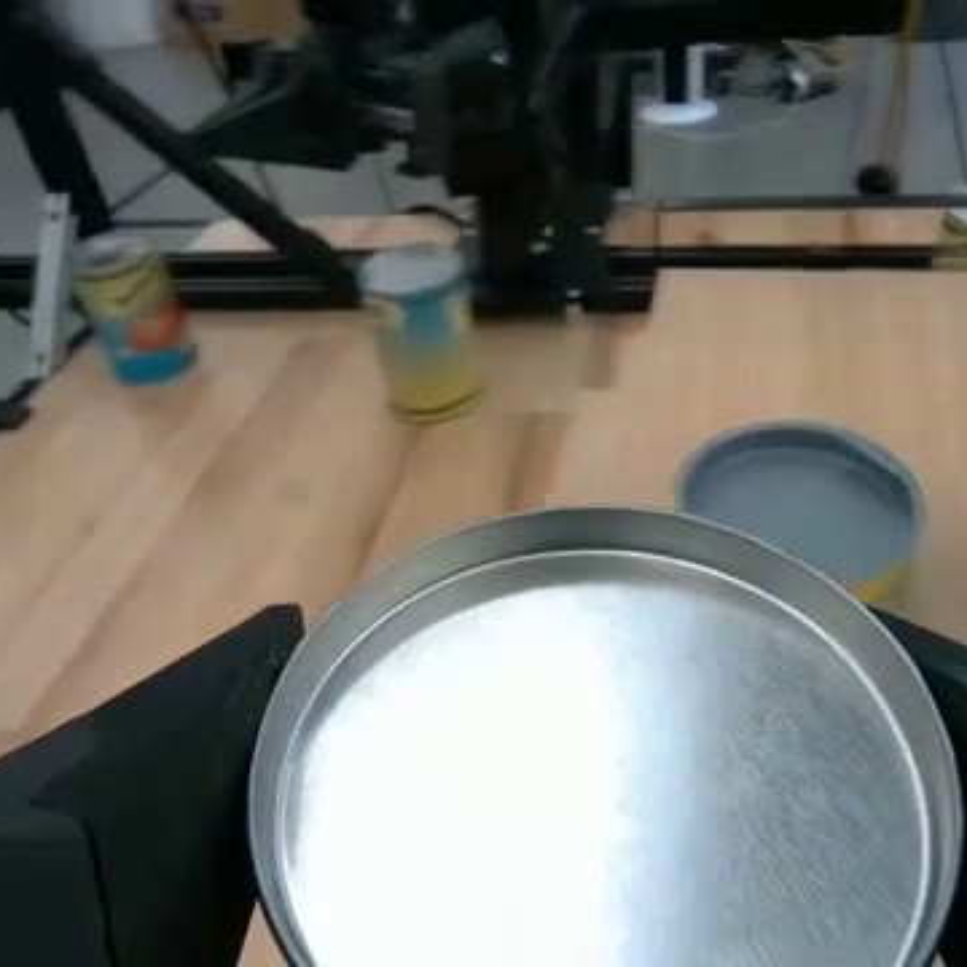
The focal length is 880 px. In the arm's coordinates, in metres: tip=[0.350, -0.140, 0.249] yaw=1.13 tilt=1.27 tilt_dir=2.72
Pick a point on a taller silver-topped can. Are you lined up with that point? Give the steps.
Taller silver-topped can: pixel (600, 740)
Spot straight below the gripper: (582, 637)
Error right in the image ≈ 0.000 m
Error up in the image ≈ -0.017 m
Image right, in the arm's axes = (cos(yaw), sin(yaw)) = (cos(1.13), sin(1.13)) = (0.427, 0.904)
Image up, in the arm's axes = (-sin(yaw), cos(yaw)) = (-0.904, 0.427)
Move = error right × image right + error up × image up = 0.000 × (0.427, 0.904) + (-0.017) × (-0.904, 0.427) = (0.015, -0.007) m
Target = tip + move = (0.350, -0.140) + (0.015, -0.007) = (0.365, -0.147) m
Length of the move = √(0.015² + (-0.007)²) = 0.017 m
Lined up (within 0.02 m)? 0.017 < 0.02, so yes
